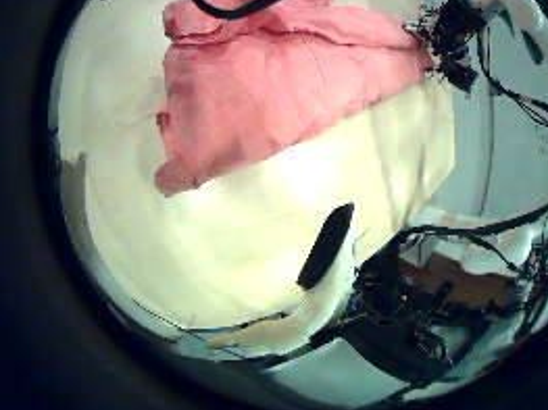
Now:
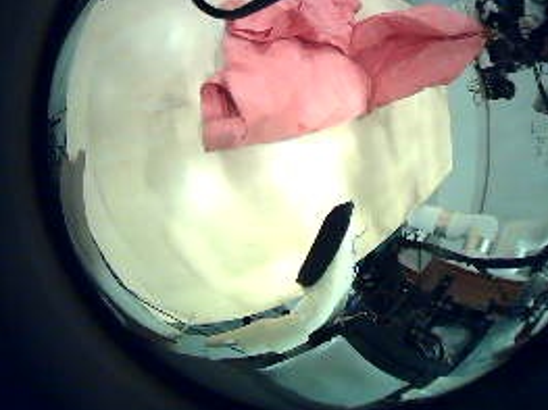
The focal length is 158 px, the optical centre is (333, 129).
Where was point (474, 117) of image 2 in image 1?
[476, 114]
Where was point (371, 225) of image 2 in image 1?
[372, 228]
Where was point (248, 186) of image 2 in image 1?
[232, 198]
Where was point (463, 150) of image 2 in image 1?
[464, 145]
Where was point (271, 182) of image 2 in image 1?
[257, 193]
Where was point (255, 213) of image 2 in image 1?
[242, 226]
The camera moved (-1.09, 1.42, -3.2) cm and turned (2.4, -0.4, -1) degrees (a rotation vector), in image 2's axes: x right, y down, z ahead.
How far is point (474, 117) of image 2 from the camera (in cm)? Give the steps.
Match in image 1: (476, 114)
Lens distortion: too large to triangulate
Estimated depth ≈ 84.0 cm
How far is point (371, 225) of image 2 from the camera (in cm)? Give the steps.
Match in image 1: (372, 228)
Lens distortion: too large to triangulate
Estimated depth ≈ 34.2 cm
